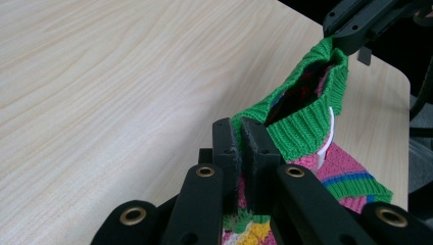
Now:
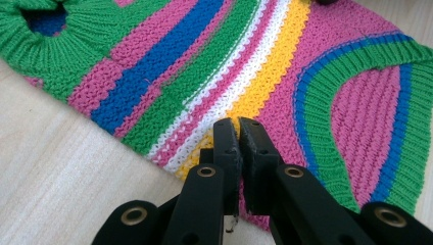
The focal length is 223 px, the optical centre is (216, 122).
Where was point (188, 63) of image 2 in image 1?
hidden
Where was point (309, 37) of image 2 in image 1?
hidden
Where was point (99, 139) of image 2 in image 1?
hidden
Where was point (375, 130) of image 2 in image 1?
hidden
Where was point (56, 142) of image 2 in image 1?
hidden
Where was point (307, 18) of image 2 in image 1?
hidden
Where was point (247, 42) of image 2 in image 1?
hidden
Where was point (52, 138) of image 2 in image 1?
hidden
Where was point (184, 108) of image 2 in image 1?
hidden
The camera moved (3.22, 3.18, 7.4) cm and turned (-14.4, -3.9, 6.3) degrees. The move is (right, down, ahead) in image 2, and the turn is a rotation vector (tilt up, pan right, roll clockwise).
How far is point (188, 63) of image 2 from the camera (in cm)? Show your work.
In image 1: hidden, so can't triangulate
Depth by eye: about 10.6 cm
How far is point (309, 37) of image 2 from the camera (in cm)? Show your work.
In image 1: hidden, so can't triangulate
Depth by eye: about 13.3 cm
